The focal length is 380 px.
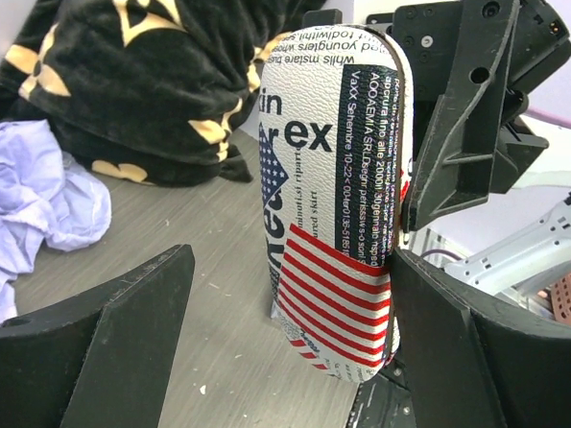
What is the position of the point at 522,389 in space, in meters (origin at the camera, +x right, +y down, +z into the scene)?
(0.039, 0.029, 0.060)

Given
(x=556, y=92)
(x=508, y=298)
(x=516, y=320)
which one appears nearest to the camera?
(x=516, y=320)

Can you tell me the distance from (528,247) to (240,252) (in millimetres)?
424

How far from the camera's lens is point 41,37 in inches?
22.98

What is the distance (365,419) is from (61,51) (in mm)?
689

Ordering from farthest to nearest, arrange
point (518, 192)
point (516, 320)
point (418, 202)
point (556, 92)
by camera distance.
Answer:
point (518, 192), point (556, 92), point (418, 202), point (516, 320)

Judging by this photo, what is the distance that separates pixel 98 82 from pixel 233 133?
34.4cm

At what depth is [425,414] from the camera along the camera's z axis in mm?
102

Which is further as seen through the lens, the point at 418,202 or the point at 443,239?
the point at 443,239

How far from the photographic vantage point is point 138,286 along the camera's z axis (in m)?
0.099

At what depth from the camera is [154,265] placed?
0.118m

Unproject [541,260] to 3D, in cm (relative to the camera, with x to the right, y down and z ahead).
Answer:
(32.3, 5.9, 46.3)

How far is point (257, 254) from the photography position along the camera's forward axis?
651 mm

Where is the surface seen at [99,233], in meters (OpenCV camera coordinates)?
(-0.270, 0.028, 0.546)

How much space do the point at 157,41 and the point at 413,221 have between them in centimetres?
53.0

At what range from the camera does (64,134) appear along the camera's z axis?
57.7cm

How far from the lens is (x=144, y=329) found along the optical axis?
0.101 meters

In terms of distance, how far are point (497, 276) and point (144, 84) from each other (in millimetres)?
567

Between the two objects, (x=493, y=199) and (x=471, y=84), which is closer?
(x=471, y=84)

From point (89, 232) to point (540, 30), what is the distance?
0.561 m

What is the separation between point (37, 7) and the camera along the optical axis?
22.72 inches

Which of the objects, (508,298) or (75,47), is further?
(508,298)

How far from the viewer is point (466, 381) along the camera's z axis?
78 mm
